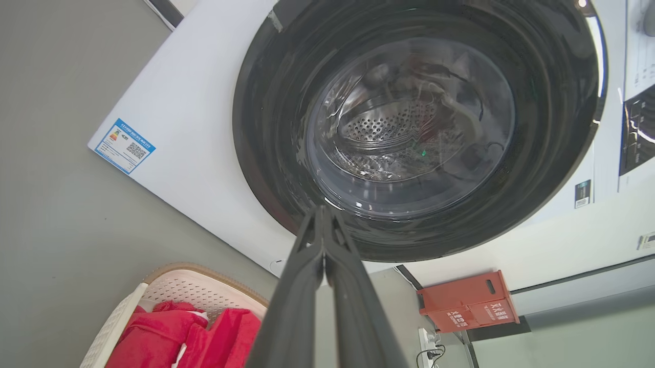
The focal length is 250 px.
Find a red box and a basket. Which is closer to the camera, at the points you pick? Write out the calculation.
Red box: pixel (467, 303), depth: about 117.6 cm
Basket: pixel (187, 282), depth: about 37.3 cm
Compare the depths: 37.3 < 117.6
Closer: basket
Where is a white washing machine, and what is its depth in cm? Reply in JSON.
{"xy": [421, 114], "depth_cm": 37.0}
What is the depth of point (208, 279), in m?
0.380
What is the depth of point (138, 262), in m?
0.424
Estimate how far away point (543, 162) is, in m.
0.334
